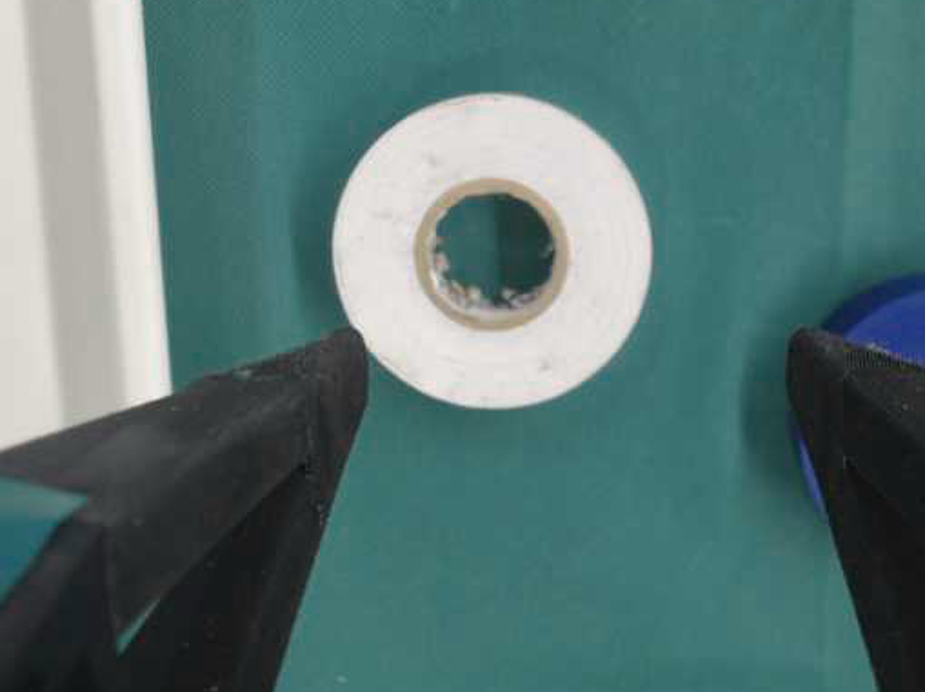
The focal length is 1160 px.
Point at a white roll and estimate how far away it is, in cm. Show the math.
Pixel: (469, 351)
Edge pixels: (333, 251), (651, 251)
Size in pixels = 651 - 333 = 318 px
Actual size ≈ 7.6 cm
Distance = focal length * actual size / size in pixels = 1160 * 7.6 / 318 = 27.7 cm
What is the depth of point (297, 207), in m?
0.29
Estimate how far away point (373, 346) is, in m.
0.28
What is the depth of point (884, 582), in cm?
13.3
